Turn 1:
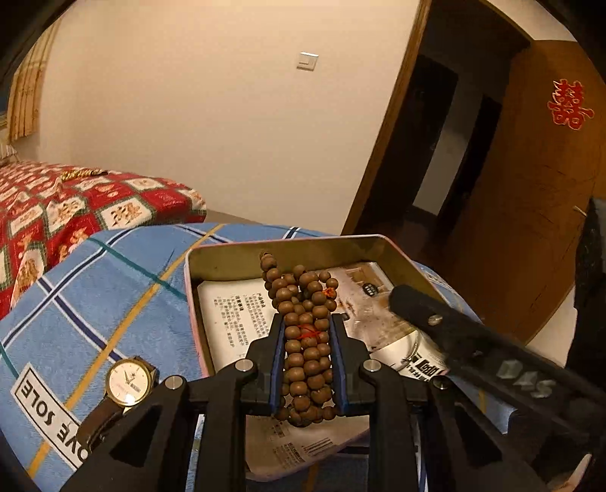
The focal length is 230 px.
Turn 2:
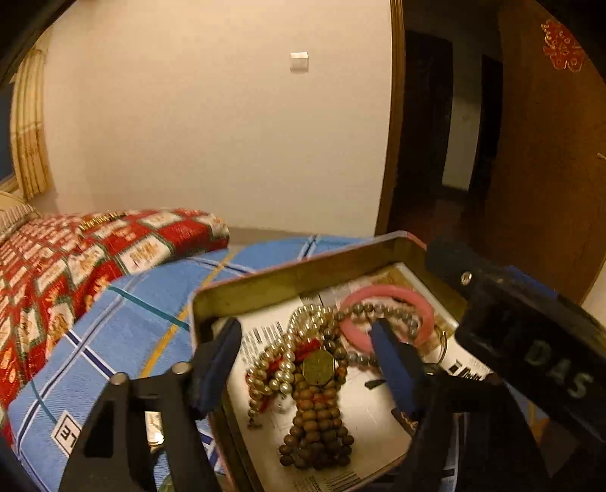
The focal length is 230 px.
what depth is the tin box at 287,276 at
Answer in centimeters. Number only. 18.5
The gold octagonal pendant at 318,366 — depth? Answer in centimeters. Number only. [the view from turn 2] 13.2
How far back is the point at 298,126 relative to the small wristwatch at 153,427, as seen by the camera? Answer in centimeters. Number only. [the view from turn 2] 92.5
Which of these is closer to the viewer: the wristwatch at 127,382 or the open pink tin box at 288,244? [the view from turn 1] wristwatch
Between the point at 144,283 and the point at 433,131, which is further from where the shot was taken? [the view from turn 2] point at 433,131
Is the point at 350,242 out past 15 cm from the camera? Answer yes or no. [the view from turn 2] yes
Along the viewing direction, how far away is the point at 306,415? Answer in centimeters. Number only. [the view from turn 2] 10.8
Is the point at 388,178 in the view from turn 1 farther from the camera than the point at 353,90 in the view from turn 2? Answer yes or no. yes
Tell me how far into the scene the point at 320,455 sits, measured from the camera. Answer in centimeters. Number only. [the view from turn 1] 10.5
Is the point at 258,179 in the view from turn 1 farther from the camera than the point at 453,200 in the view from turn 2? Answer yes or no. no
